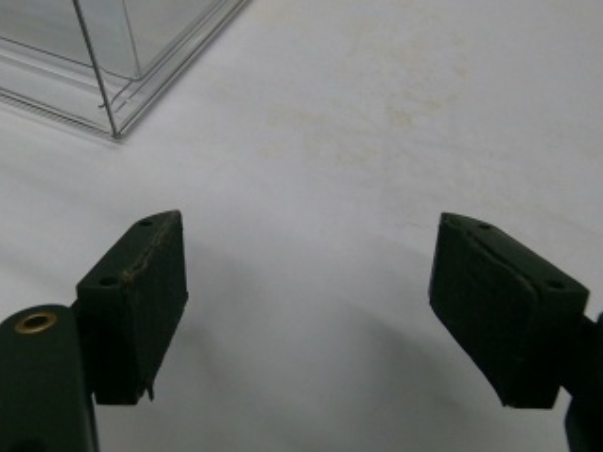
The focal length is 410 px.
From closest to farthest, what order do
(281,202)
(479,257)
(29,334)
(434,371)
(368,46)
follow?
(29,334), (479,257), (434,371), (281,202), (368,46)

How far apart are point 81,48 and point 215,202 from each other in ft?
0.344

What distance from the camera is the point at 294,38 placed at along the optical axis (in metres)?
0.196

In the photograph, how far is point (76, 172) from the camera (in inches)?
5.30

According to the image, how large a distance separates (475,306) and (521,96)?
146mm

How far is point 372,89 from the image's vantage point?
0.181 meters

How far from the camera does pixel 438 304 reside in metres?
0.097

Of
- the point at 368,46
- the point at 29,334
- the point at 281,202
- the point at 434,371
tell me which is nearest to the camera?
the point at 29,334

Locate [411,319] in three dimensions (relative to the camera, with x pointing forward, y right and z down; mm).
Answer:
(121, 32, 27)

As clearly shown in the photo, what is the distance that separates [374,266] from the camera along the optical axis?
0.130 meters

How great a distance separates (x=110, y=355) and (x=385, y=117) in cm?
14.1

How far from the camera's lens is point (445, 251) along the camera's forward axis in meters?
0.094

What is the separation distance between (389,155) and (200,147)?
71mm

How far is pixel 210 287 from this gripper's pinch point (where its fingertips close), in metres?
0.030

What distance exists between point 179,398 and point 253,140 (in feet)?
0.308

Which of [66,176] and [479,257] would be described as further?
[66,176]

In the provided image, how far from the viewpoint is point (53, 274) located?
0.113 metres

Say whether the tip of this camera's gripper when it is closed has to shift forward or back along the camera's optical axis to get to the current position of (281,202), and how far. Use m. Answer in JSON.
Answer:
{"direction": "forward", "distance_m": 0.027}

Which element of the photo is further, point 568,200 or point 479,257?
point 568,200

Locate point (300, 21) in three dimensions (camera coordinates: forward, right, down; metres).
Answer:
(0.205, -0.001, -0.103)

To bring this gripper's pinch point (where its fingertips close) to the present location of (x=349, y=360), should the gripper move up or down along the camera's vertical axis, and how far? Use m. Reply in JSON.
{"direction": "down", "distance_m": 0.028}

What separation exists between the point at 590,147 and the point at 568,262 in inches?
2.58

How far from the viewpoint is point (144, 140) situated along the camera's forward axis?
5.78 inches

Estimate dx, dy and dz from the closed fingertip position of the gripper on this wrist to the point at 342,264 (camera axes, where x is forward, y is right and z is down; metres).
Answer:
(0.016, 0.011, 0.003)

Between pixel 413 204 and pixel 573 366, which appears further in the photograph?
pixel 413 204

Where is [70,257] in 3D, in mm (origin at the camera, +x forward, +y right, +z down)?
(117, -69, 9)

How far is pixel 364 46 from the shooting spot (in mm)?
200
